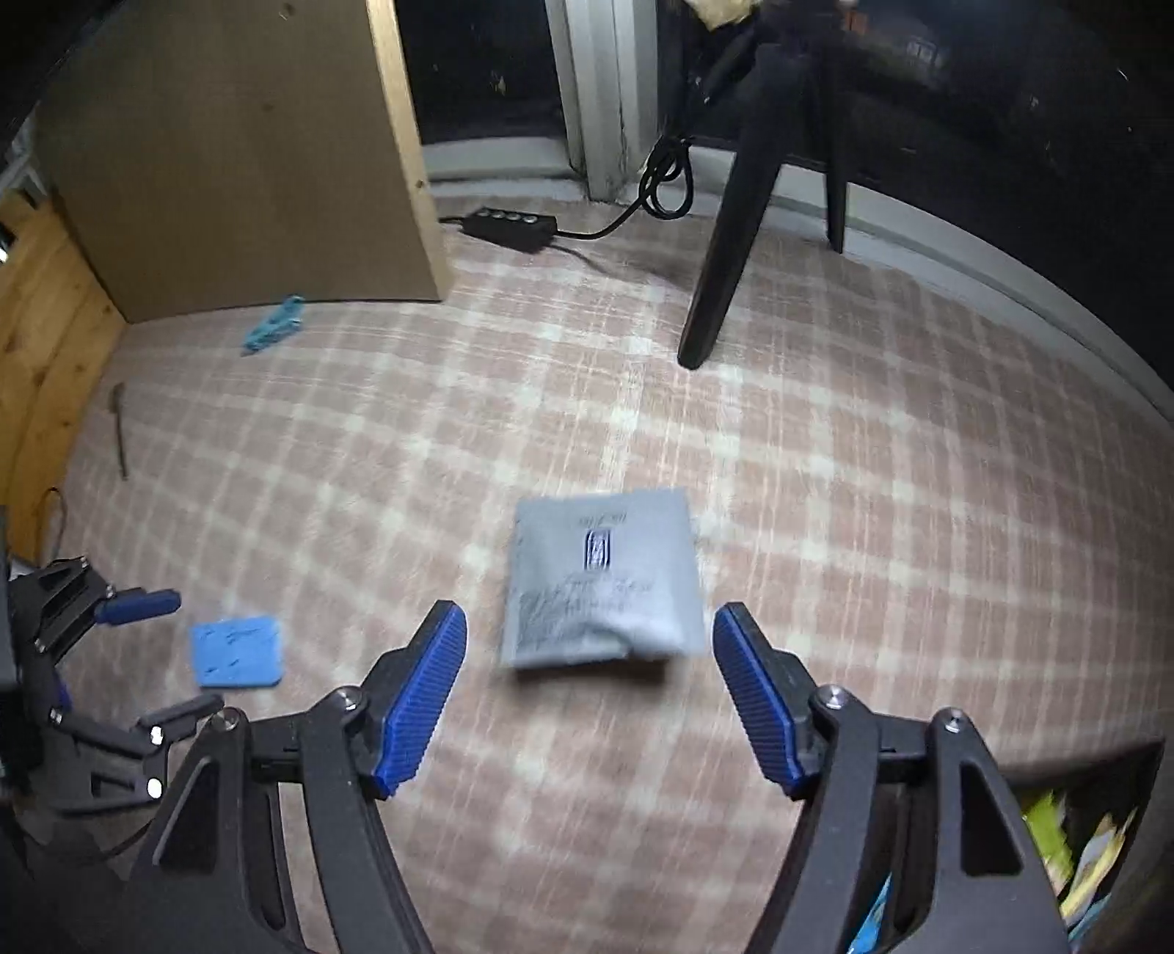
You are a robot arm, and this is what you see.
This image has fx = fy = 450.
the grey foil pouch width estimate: 7.7 cm
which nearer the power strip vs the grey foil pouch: The grey foil pouch
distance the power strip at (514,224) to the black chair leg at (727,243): 15.3 cm
